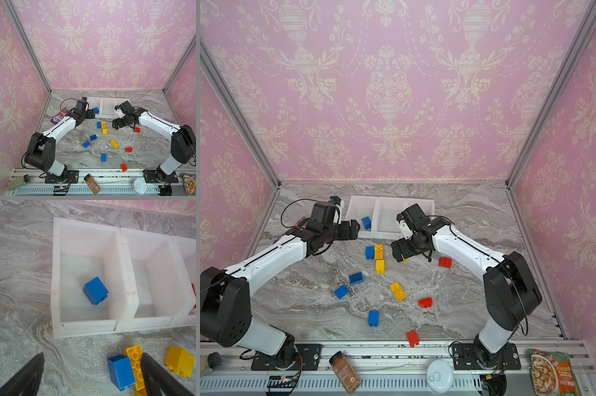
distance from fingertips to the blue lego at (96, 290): 13 cm.
